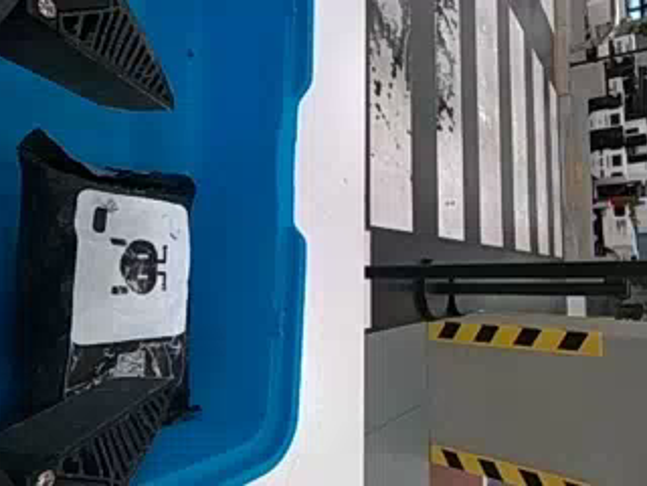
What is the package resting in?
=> A blue bin
What distance separates point (457, 84) from the camera? No need to be exact. Tell me briefly.
=> In camera coordinates, point (457, 84) has a depth of 2.8 meters.
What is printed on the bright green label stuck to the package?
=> The label is white, with black markings.
By what amount is point (557, 373) deeper than the black package located at (45, 272)? No need to be exact. Use a full sentence.
=> Seen from the camera, point (557, 373) lies further off than the black package located at (45, 272) by about 1.7 meters.
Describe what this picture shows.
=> Two black gripper fingers are positioned around a dark plastic package with a label in a blue bin, beside a floor with white stripes and a grey surface edged with hazard tape.
Give me the depth of point (461, 77). No need to be exact. Use a full sentence.
=> From where the picture was taken, point (461, 77) is about 2.8 meters away.
Along the viewing direction, how far away is point (417, 262)? No need to be exact. Tell me briefly.
=> Measured from the camera, point (417, 262) is 2.2 meters away.
